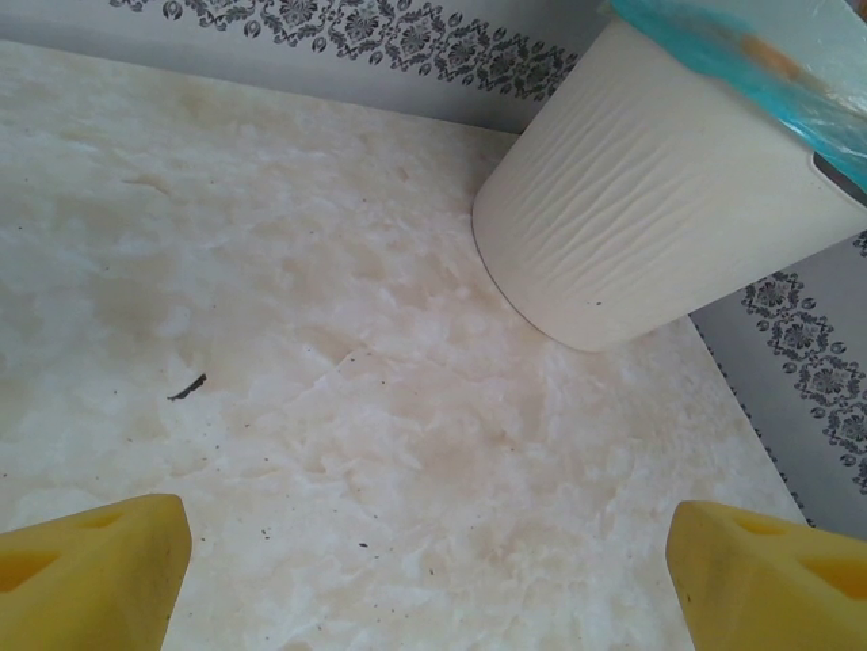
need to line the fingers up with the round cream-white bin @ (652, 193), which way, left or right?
Right.

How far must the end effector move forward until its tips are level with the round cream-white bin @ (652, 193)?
Looks like 30.5 centimetres.

